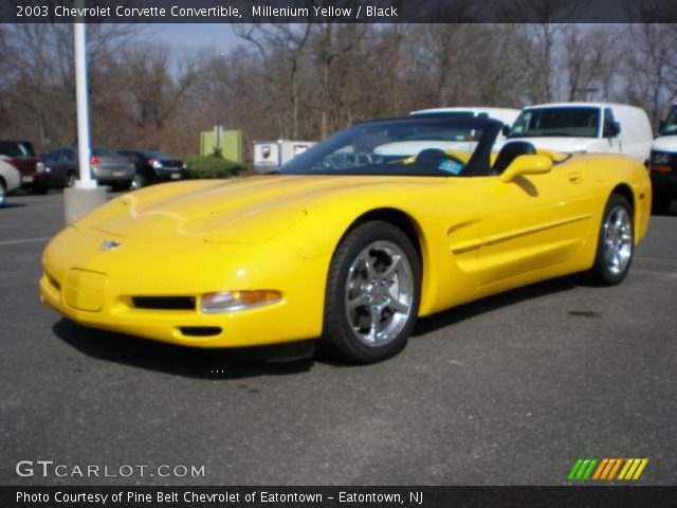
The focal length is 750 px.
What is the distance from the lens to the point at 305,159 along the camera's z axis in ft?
15.8

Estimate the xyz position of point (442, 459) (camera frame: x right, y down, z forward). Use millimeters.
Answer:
(340, 671, 2461)

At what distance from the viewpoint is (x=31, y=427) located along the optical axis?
274 cm

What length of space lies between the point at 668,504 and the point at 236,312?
65.6 inches

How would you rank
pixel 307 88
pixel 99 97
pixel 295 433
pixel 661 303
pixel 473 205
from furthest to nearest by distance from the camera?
pixel 99 97
pixel 307 88
pixel 661 303
pixel 473 205
pixel 295 433

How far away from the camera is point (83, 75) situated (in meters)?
9.31

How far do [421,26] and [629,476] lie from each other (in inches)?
1032

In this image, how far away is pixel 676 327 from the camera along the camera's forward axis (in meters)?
4.14

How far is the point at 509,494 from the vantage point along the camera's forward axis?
2.24 metres

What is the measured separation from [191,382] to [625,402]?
1.77 metres

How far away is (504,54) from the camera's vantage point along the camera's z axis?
31297mm

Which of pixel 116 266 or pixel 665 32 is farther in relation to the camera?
pixel 665 32

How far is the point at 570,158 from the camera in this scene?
16.9 feet

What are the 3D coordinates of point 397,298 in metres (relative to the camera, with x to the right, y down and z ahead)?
(0.28, 0.22, 3.63)

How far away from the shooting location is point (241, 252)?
3.10 m

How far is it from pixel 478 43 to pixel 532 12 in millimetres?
2619

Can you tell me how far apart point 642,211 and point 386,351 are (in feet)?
9.77

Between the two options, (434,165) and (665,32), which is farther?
(665,32)

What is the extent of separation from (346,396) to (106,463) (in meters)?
1.00

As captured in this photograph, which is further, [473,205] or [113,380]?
[473,205]

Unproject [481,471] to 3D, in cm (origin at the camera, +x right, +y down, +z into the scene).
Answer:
(45, 69, 238)

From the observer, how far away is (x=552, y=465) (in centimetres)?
243

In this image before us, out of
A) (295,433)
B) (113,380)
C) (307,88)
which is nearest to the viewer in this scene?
(295,433)
